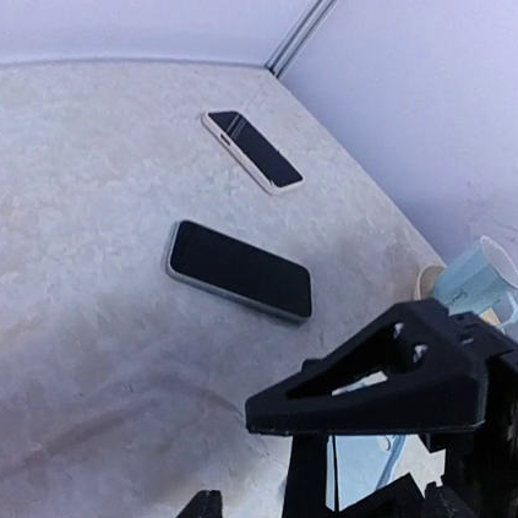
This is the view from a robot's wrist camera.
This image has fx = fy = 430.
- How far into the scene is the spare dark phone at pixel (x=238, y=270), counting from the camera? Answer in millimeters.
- 399 mm from the camera.
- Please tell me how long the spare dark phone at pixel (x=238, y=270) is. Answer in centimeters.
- Roughly 15.2 cm at its longest.
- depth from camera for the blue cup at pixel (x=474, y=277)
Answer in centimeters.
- It's roughly 51.5 cm from the lens.
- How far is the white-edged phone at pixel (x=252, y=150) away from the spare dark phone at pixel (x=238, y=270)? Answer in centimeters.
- It comes to 20.4 cm.
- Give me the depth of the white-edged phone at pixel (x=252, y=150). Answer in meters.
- Its depth is about 0.525 m.
